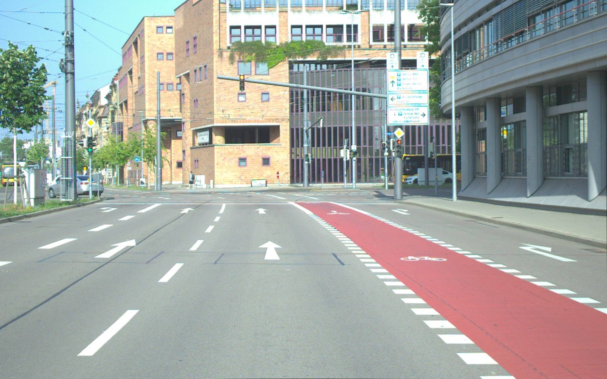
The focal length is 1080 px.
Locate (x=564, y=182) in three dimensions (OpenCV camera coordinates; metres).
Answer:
(9.11, -0.10, 37.50)

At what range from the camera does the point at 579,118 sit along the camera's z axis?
37.5m

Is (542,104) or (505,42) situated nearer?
(542,104)

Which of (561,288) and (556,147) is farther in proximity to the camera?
(556,147)

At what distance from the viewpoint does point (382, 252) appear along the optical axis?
2041 cm

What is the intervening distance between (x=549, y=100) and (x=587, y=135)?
2.87m

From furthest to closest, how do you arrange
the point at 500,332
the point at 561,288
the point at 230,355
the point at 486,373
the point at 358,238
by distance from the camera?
the point at 358,238 > the point at 561,288 > the point at 500,332 > the point at 230,355 > the point at 486,373

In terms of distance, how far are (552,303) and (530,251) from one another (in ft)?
28.8

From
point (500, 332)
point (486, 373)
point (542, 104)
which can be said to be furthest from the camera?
point (542, 104)

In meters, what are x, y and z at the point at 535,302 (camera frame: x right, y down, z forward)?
(2.77, 1.37, 12.81)

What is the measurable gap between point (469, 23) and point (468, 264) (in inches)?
1227

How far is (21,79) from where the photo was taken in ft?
120

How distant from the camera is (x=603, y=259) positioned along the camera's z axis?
19.5 meters

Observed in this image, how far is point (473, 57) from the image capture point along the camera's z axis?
47.7 m

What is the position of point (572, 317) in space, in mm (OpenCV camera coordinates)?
(2819, 1360, 11255)

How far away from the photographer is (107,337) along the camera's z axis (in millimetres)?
9699

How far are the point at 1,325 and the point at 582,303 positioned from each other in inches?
260

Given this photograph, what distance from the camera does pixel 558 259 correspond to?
64.3 feet

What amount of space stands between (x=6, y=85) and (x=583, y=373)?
31854mm

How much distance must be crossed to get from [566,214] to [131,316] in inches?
968

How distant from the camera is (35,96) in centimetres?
3727

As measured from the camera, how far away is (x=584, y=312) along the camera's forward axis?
11.9 m

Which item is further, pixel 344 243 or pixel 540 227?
pixel 540 227
